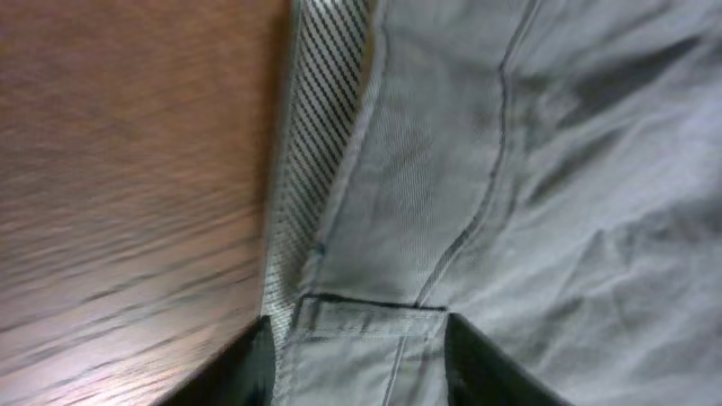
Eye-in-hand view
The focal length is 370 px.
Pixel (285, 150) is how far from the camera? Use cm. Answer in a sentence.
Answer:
Looking through the camera, pixel (285, 150) is about 9 centimetres away.
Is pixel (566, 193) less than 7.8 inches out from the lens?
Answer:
yes
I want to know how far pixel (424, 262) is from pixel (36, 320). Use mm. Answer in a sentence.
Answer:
Going straight from pixel (424, 262) to pixel (36, 320) covers 108 millimetres.
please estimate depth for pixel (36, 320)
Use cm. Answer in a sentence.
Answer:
The z-distance from the camera to pixel (36, 320) is 10 centimetres.
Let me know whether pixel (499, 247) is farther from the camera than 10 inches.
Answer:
no
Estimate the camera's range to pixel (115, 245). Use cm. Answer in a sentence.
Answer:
From where the picture was taken, pixel (115, 245) is about 9 centimetres away.
